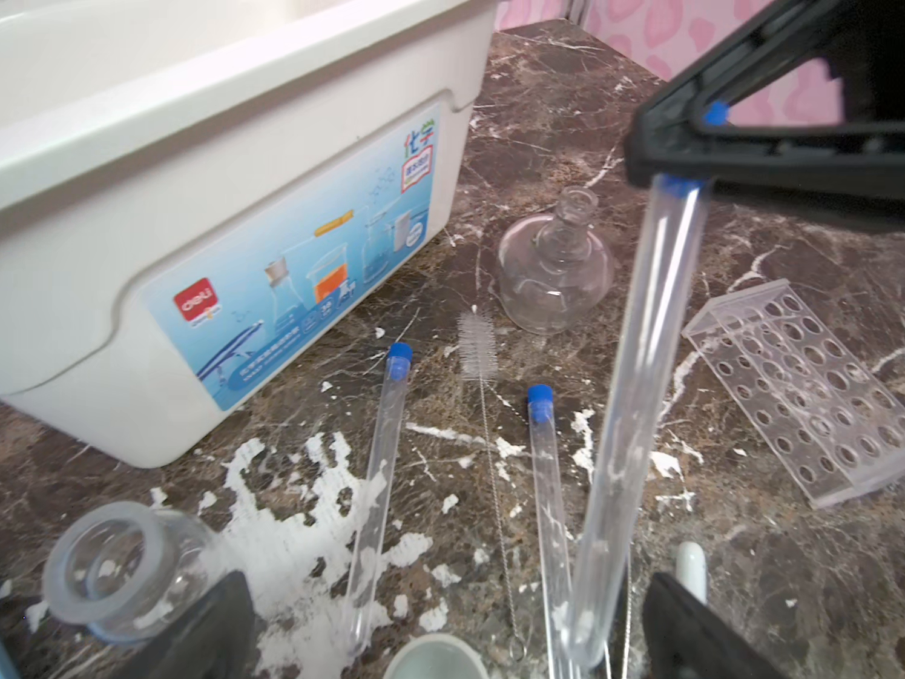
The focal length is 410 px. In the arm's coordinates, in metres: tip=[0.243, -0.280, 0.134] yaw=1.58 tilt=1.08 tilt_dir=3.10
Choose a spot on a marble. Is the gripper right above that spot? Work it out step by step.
Marble: at (884, 592)
Where the gripper would land: (415, 634)
Error right in the picture ≈ 0.263 m
Error up in the picture ≈ 0.017 m
Picture right, in the arm's axes = (cos(yaw), sin(yaw)) = (cos(1.58), sin(1.58)) = (-0.009, 1.000)
Picture up, in the arm's axes = (-sin(yaw), cos(yaw)) = (-1.000, -0.009)
Move = error right × picture right + error up × picture up = 0.263 × (-0.009, 1.000) + 0.017 × (-1.000, -0.009) = (-0.019, 0.263) m
Target = tip + move = (0.243, -0.280) + (-0.019, 0.263) = (0.224, -0.017) m
Distance to move = √((-0.019)² + 0.263²) = 0.264 m
Lined up (within 0.02 m)? 0.264 ≥ 0.02, so no
